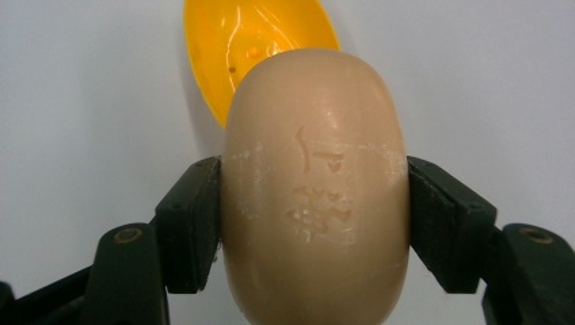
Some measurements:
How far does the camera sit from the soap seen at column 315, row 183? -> 7.5 centimetres
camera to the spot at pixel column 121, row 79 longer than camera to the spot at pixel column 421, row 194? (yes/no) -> yes
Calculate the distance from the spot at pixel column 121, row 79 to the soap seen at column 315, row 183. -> 18.1 centimetres
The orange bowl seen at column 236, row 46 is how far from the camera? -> 17.4 centimetres
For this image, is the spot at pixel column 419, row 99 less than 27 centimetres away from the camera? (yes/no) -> yes
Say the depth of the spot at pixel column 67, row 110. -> 19.1 centimetres
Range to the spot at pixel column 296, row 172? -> 7.5 centimetres
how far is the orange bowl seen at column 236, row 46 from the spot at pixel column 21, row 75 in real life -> 14.7 centimetres
